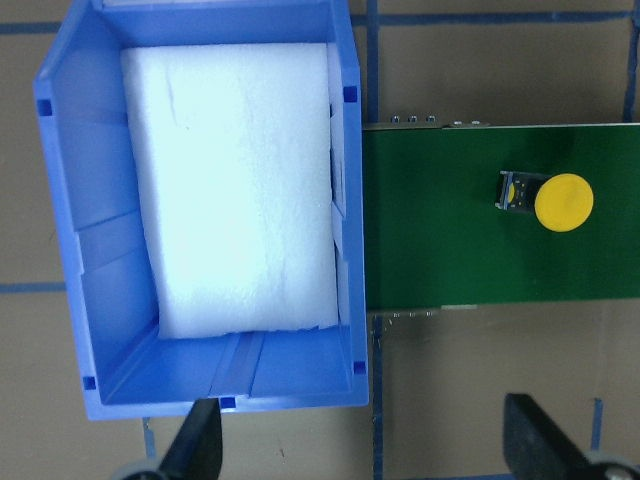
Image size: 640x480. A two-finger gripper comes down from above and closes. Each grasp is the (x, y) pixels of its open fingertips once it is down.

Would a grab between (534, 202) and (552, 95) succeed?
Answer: No

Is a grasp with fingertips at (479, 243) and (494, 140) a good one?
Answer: No

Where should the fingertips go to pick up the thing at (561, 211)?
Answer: [[526, 235], [555, 156]]

